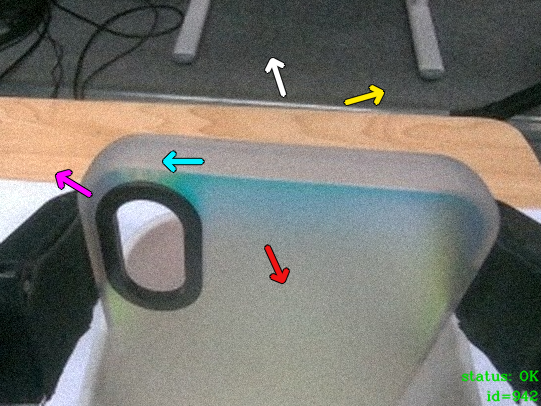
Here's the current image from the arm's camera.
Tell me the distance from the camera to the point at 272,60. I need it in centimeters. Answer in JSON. {"result_cm": 136.0}
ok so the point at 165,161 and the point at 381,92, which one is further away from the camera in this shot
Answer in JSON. {"result": "point at 381,92"}
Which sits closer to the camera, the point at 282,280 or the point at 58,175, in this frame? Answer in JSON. {"result": "point at 282,280"}
